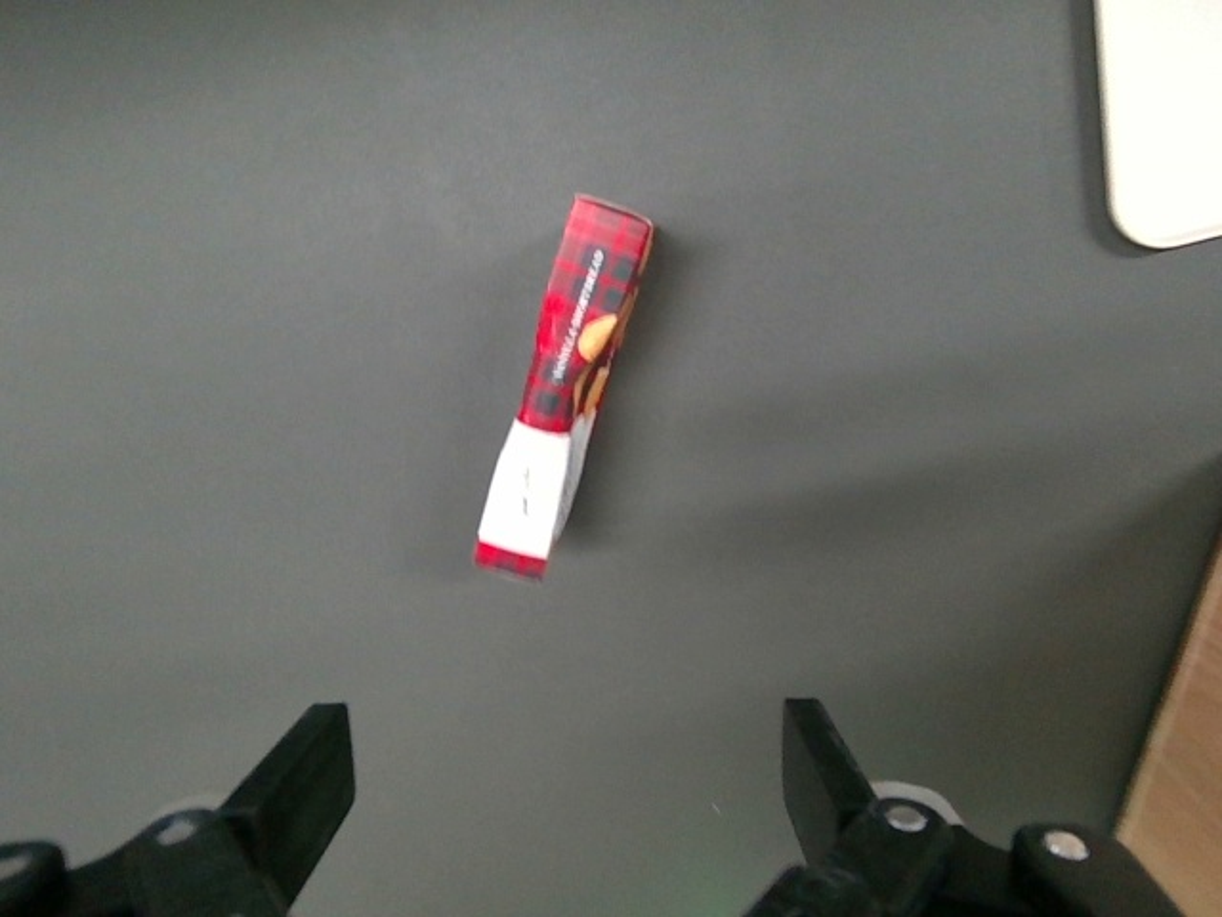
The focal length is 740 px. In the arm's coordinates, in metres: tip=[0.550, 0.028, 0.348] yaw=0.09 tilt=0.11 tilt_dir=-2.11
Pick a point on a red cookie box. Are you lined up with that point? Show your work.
Red cookie box: at (569, 390)
Where the gripper would land: (627, 418)
Error right in the image ≈ -0.025 m
Error up in the image ≈ 0.035 m
Image right, in the arm's axes = (cos(yaw), sin(yaw)) = (cos(0.09), sin(0.09)) = (0.996, 0.090)
Image up, in the arm's axes = (-sin(yaw), cos(yaw)) = (-0.090, 0.996)
Move = error right * image right + error up * image up = -0.025 * (0.996, 0.090) + 0.035 * (-0.090, 0.996) = (-0.028, 0.033) m
Goal = tip + move = (0.550, 0.028) + (-0.028, 0.033) = (0.522, 0.061) m
Distance to move = sqrt((-0.028)^2 + 0.033^2) = 0.043 m
Lined up (within 0.02 m)? 0.043 >= 0.02, so no
